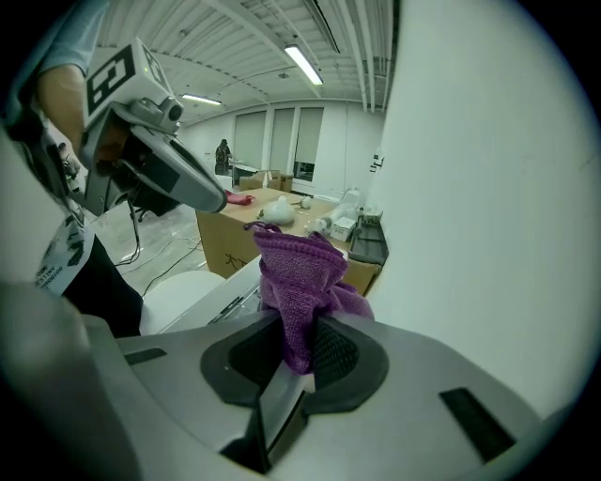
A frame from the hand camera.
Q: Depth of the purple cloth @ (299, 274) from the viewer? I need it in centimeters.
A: ~9.5 centimeters
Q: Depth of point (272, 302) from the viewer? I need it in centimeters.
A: ~9.6 centimeters
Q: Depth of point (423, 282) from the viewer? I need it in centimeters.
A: ~14.7 centimeters
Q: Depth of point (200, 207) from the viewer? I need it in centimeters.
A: ~11.2 centimeters
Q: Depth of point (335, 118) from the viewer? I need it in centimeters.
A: ~290.7 centimeters
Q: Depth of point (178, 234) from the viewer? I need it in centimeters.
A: ~144.5 centimeters
